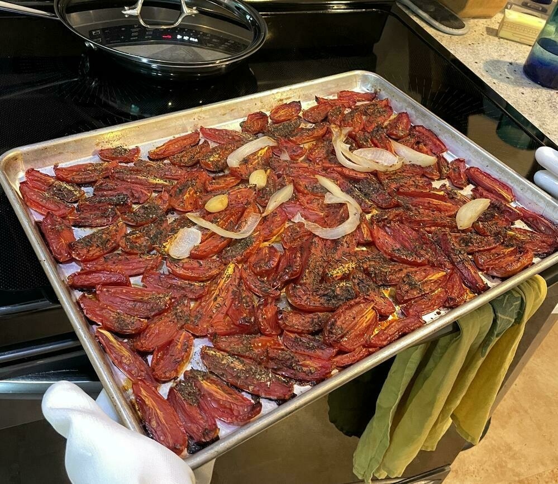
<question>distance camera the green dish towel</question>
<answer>I'd say 82.5 centimeters.</answer>
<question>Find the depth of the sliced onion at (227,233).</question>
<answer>Estimated at 81.3 centimeters.</answer>
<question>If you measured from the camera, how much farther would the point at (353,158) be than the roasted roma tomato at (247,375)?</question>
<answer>About 23.1 centimeters.</answer>
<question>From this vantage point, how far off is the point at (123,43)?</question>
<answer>I'd estimate 97.7 centimeters.</answer>
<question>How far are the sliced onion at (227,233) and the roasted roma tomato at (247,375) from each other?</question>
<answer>I'd say 16.7 centimeters.</answer>
